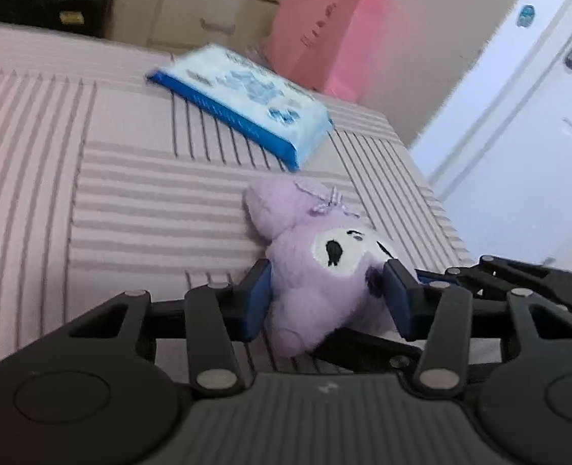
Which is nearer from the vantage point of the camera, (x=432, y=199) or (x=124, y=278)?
(x=124, y=278)

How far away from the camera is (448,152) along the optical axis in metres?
0.583

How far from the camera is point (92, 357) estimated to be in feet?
0.216

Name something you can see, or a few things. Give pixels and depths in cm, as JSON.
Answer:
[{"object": "purple plush toy", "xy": [316, 274], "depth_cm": 14.2}, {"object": "pink striped table", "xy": [41, 172], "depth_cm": 16.3}]

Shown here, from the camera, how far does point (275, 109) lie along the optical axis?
0.244 meters

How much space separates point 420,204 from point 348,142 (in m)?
0.079

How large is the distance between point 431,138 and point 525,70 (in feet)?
0.631

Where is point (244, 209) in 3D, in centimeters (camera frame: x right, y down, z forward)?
(-2.3, -1.3, 21.0)

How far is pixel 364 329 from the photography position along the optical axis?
0.485ft

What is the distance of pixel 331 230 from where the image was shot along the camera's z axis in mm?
154

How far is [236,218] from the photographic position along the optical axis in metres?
0.203

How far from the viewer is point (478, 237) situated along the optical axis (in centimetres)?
84.4

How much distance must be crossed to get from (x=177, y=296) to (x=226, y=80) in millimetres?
159

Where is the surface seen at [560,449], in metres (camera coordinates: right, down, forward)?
(0.038, 0.034, 0.038)

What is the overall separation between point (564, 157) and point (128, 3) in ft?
3.685

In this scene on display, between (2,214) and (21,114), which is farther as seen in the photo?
(21,114)

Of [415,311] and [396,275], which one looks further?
[396,275]

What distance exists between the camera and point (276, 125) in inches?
9.23
